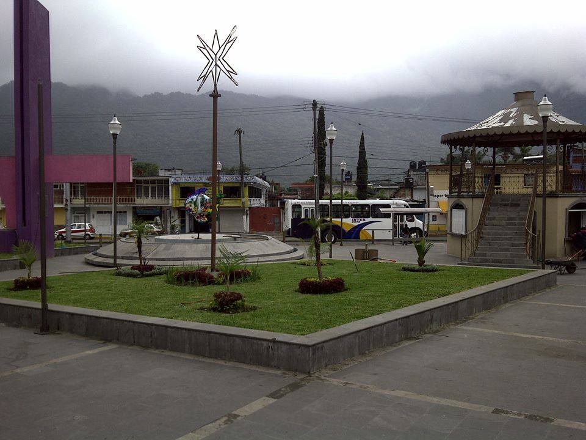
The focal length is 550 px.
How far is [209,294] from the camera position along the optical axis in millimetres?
12734

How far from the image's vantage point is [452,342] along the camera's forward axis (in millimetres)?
9133

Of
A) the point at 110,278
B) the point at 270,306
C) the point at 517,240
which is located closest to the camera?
the point at 270,306

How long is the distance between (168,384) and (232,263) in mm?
4171

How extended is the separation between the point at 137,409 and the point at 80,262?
18828 millimetres

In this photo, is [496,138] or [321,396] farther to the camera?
[496,138]

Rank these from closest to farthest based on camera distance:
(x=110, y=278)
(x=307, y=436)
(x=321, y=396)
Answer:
(x=307, y=436) → (x=321, y=396) → (x=110, y=278)

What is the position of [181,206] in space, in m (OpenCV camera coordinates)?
(-11.67, -1.44, 57.62)

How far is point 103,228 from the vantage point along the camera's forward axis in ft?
186

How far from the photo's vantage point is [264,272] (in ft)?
55.3

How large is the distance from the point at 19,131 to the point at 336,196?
36.5 m

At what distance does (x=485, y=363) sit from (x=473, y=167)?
16.9m

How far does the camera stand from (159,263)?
20469mm

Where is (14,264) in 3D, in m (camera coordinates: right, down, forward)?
(-10.95, 1.74, 21.67)

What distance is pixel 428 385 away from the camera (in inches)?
271

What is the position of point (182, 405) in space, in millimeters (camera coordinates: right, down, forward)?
(-1262, 2110, 6266)

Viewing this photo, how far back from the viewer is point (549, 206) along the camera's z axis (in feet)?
74.4

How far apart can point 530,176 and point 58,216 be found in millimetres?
46654

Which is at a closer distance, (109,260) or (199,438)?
(199,438)

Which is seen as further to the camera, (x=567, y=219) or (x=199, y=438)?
(x=567, y=219)

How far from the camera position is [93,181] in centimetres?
2261

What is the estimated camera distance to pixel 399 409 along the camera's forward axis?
238 inches

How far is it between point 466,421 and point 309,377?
2.23 metres
